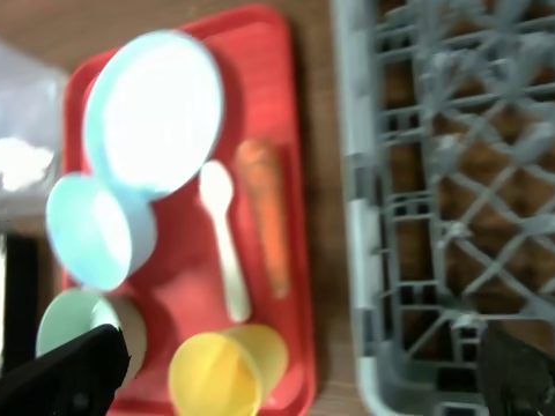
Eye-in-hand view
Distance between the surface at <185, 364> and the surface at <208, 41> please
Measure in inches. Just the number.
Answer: 12.7
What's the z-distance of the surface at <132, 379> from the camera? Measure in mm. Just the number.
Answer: 402
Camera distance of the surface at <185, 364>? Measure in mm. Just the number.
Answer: 291
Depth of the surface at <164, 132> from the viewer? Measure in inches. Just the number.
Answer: 16.5
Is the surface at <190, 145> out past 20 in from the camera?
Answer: no
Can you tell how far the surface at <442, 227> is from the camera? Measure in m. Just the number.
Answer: 0.284
